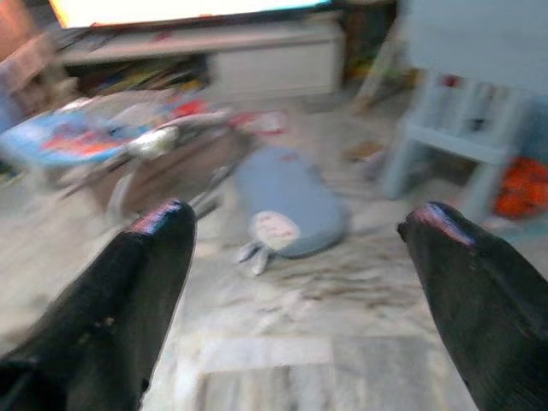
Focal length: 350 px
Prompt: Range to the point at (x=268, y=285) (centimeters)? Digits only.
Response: 93.5

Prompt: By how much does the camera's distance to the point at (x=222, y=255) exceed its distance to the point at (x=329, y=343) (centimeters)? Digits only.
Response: 19.0

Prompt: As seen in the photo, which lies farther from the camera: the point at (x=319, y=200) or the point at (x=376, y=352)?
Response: point at (x=319, y=200)

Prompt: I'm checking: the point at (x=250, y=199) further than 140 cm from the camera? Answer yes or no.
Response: No

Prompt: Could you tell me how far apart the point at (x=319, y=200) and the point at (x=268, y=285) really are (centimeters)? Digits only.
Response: 29.0

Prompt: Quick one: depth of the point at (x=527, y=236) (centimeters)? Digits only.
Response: 98.8

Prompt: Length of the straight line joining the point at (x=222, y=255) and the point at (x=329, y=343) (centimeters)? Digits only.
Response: 38.3

